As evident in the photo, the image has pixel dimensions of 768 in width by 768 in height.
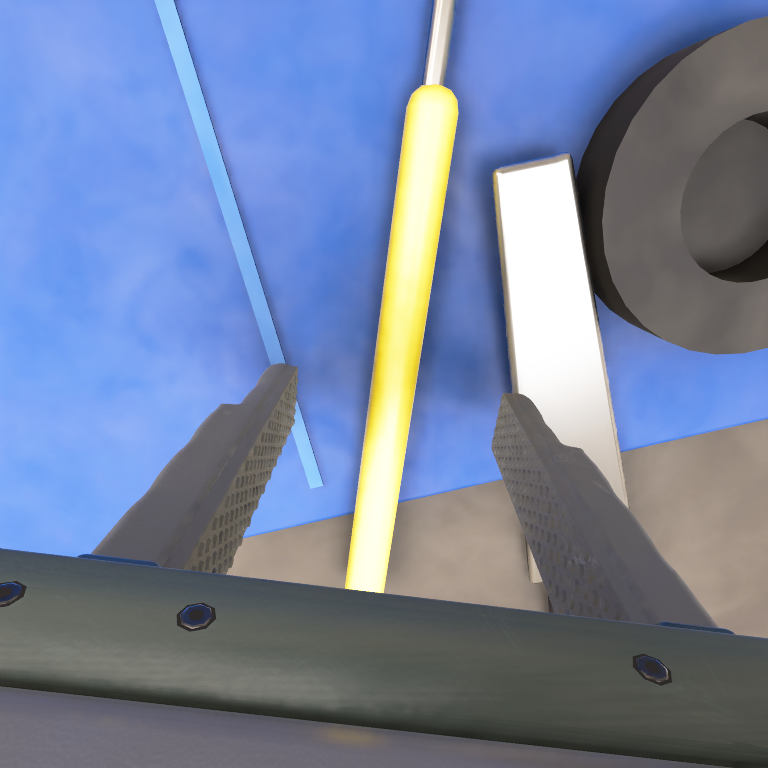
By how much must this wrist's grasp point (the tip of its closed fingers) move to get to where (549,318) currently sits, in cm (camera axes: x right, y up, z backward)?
(5.9, 3.5, -0.2)

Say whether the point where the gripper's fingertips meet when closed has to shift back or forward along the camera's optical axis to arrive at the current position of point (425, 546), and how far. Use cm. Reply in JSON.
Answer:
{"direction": "forward", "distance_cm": 5.9}

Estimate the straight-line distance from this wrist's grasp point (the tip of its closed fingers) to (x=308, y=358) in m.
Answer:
0.044

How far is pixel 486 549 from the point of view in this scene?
0.269 m

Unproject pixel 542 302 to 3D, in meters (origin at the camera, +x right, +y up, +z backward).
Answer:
(0.061, 0.031, -0.207)

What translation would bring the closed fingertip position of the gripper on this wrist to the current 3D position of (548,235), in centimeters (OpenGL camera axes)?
(5.5, 6.3, 1.2)

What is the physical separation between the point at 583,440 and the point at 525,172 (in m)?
0.116

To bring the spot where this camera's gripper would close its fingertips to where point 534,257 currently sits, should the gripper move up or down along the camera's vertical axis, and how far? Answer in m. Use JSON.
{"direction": "up", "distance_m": 0.056}

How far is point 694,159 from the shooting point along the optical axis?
17.9 cm

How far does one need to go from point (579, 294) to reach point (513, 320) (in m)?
0.027

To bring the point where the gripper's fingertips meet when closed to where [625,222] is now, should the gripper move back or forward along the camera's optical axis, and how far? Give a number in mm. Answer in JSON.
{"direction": "back", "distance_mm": 23}

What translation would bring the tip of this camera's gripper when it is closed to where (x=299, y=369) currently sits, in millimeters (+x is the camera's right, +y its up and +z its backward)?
(-40, 15, -17)

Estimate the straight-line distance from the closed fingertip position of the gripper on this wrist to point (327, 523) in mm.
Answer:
83

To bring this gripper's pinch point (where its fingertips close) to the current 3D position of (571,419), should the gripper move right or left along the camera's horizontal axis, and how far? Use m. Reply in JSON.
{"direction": "right", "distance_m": 0.075}

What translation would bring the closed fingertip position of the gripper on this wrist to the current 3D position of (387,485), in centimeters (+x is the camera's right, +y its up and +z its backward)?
(-0.3, -3.3, -1.8)

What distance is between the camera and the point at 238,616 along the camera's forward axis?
69 millimetres

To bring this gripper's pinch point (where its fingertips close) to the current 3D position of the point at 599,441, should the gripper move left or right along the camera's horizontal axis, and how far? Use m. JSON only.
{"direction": "right", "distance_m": 0.090}

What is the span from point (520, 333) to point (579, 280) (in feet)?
0.095

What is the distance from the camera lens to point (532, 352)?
0.216 meters

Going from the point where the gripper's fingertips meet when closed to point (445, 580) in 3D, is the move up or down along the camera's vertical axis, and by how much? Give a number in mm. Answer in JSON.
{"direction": "down", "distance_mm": 91}
